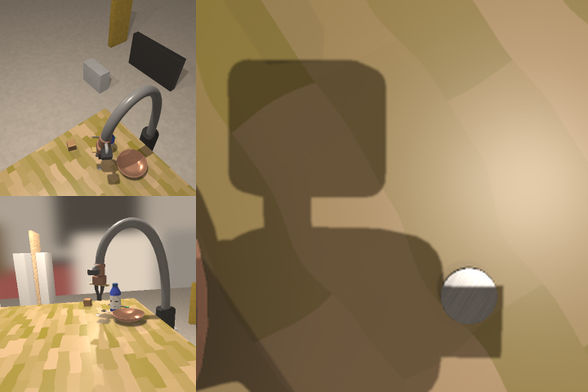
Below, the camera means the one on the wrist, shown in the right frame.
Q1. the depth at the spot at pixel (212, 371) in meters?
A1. approx. 0.211 m

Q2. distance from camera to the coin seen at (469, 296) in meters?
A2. approx. 0.200 m

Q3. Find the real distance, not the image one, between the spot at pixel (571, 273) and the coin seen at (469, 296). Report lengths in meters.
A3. approx. 0.038 m

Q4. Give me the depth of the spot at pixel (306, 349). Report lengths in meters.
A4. approx. 0.208 m

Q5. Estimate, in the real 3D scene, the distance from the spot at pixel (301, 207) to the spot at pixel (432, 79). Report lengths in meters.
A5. approx. 0.065 m

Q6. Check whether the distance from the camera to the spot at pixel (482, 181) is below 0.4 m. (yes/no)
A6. yes

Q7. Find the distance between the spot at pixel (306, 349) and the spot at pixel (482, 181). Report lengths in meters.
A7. approx. 0.087 m

